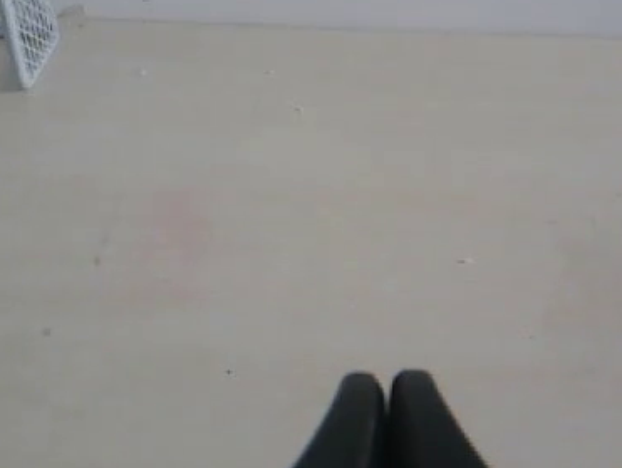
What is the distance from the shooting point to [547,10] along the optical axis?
63.5cm

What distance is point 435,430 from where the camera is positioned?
97 mm

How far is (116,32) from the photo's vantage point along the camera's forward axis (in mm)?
651

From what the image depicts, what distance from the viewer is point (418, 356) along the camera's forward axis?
0.372m

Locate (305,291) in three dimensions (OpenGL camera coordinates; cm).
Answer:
(-0.2, -2.8, -40.9)

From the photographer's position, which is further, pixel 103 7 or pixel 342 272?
pixel 103 7

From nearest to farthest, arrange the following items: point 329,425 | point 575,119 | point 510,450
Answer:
point 329,425 < point 510,450 < point 575,119

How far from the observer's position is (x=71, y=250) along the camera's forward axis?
1.430 feet

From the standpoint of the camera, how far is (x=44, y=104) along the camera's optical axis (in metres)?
0.561

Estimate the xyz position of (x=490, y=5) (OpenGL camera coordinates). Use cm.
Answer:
(14.1, 18.0, -63.6)

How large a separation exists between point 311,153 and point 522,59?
0.213m

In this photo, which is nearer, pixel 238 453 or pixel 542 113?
pixel 238 453

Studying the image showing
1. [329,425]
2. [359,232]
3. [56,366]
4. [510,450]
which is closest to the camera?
[329,425]

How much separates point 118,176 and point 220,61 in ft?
0.531

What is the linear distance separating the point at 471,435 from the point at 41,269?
0.742 feet

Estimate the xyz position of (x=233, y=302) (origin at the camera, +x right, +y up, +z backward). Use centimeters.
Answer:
(-3.7, -3.3, -40.3)

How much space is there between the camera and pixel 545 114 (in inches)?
21.68

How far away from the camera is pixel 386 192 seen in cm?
47.7

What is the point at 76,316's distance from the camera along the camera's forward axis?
1.303 ft

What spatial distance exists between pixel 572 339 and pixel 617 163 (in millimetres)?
168

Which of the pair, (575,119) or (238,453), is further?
(575,119)

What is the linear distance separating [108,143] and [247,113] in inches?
3.56

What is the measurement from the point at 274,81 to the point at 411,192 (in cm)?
16.3
